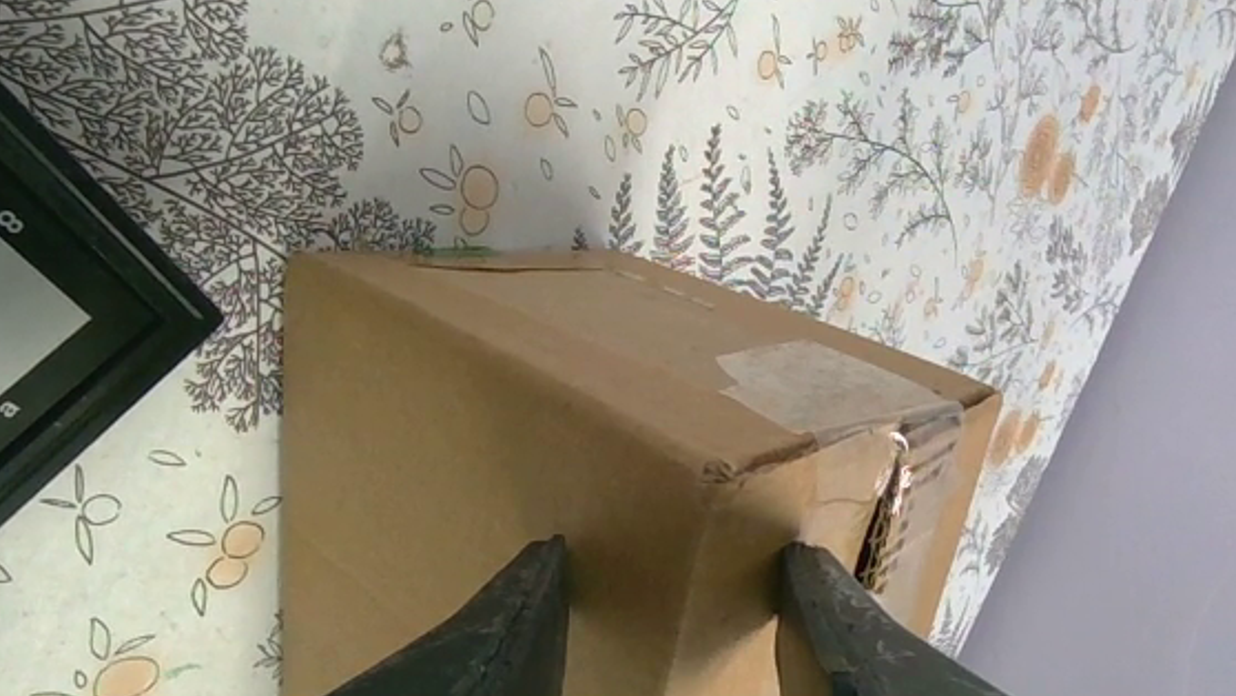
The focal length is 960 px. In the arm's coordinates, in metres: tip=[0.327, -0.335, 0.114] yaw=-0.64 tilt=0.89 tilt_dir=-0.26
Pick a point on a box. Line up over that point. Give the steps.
Box: pixel (537, 395)
Going straight down, the gripper lands at: (681, 557)
Gap right in the image ≈ -0.007 m
Gap up in the image ≈ 0.022 m
Image right, in the arm's axes = (cos(yaw), sin(yaw)) = (cos(-0.64), sin(-0.64)) = (0.802, -0.597)
Image up, in the arm's axes = (-sin(yaw), cos(yaw)) = (0.597, 0.802)
Move = gap right · image right + gap up · image up = -0.007 · (0.802, -0.597) + 0.022 · (0.597, 0.802) = (0.008, 0.022) m
Target = tip + move = (0.327, -0.335) + (0.008, 0.022) = (0.335, -0.313) m
Length of the move = √(0.008² + 0.022²) = 0.023 m
Already lined up (within 0.02 m)? 0.023 ≥ 0.02, so no
